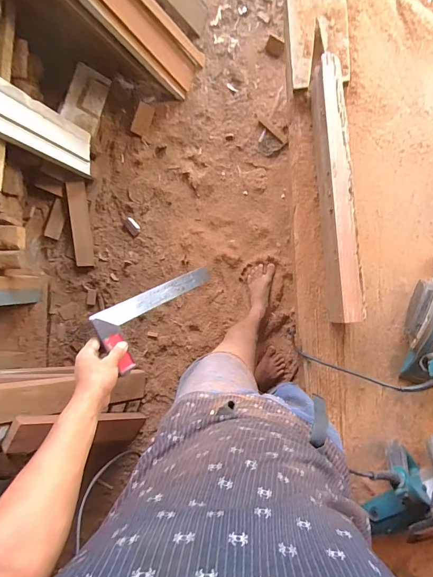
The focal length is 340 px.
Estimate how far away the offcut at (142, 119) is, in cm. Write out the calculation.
Edges: (148, 103), (136, 136)
Real span: about 13.9 cm
Apparent span = sqrt((148 - 136)^2 + (136 - 103)^2) = 35 px
Distance = focal length * real span / apparent span = 340 * 13.9 / 35 = 135.0 cm
